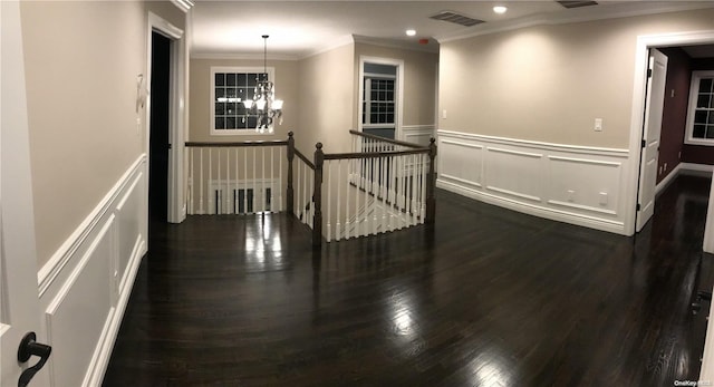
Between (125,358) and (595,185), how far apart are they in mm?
5138

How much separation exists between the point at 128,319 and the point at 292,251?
1.73m

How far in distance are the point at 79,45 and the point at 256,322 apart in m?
1.90

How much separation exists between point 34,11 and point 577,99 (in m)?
5.55

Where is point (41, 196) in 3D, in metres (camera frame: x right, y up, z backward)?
(-1.01, -0.01, -1.55)

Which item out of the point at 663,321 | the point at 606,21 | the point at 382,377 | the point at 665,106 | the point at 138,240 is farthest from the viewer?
the point at 665,106

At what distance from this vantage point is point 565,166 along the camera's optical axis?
5.90 m

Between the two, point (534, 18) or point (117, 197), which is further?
point (534, 18)

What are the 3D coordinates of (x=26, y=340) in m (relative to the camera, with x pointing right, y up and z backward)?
(-0.67, -0.30, -0.97)

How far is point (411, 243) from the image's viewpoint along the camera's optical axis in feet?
16.2

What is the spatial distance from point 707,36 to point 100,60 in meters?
5.26

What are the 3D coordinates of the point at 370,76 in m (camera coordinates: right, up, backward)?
(0.28, 2.38, -9.80)

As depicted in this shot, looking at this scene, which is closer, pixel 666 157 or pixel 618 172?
pixel 618 172

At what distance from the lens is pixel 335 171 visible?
8.65 metres

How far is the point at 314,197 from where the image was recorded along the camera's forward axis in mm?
4820

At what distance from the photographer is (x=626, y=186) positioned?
539 cm

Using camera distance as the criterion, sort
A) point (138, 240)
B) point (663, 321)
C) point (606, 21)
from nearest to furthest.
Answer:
point (663, 321)
point (138, 240)
point (606, 21)

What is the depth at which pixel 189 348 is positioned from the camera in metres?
2.76

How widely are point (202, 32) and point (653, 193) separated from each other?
6.82m

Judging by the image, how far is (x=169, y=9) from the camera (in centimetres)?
485

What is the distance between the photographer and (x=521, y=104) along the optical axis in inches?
249

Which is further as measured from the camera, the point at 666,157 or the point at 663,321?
the point at 666,157

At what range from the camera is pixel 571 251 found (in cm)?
479
